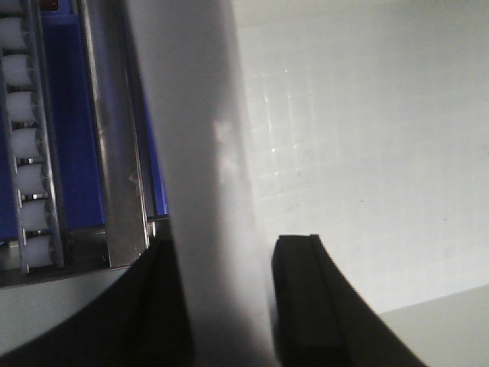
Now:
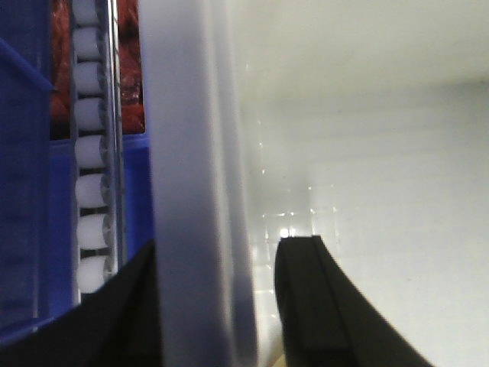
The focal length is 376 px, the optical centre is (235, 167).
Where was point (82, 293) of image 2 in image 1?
[12, 124]
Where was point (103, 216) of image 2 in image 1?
[25, 57]
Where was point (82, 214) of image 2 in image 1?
[4, 55]
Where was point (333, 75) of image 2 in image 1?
out of view
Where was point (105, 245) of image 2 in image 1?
[30, 82]
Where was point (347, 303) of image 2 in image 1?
on the gripper
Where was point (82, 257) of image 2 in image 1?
[9, 93]
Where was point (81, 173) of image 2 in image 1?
[0, 18]
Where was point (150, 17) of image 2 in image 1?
out of view
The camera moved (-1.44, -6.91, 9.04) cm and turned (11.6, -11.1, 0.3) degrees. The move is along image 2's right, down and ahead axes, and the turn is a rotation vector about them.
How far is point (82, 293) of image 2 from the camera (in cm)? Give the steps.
In image 1: (12, 124)
Lens distortion: small
With the camera's turn undone = (12, 124) rotated by (-11.6, 11.1, -0.3) degrees = (102, 202)
Shift in y = 202 - 293 = -91 px
Pixels from centre = 202 - 167 = 35 px
Depth = (focal length * move down - pixels from centre * move ahead) / shift = (376 * (-6.91) - 35 * 9.04) / (-91) = (-2598.16 - 316.4) / (-91) = -2914.56 / (-91) = 32.0 cm
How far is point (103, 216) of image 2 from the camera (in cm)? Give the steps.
In image 1: (25, 57)
Lens distortion: small
With the camera's turn undone = (25, 57) rotated by (-11.6, 11.1, -0.3) degrees = (117, 142)
Shift in y = 142 - 216 = -74 px
Pixels from centre = 142 - 167 = -25 px
Depth = (focal length * move down - pixels from centre * move ahead) / shift = (376 * (-6.91) - (-25) * 9.04) / (-74) = (-2598.16 - (-226)) / (-74) = -2372.16 / (-74) = 32.1 cm
